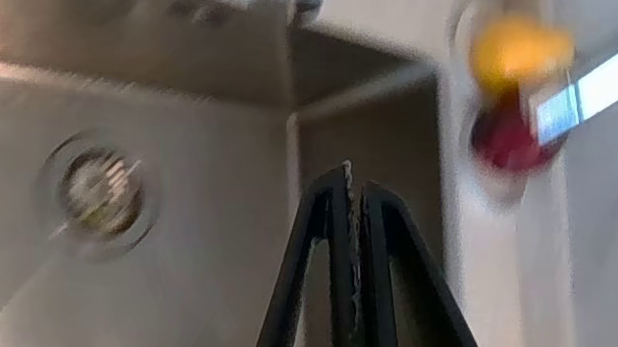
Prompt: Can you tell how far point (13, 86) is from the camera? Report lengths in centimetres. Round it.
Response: Approximately 56 centimetres.

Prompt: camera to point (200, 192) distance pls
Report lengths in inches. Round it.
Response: Approximately 26 inches.

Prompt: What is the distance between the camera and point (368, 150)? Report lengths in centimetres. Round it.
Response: Approximately 69 centimetres.

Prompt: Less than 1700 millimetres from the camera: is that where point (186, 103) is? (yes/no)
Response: Yes.

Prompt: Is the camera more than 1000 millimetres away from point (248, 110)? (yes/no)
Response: No.

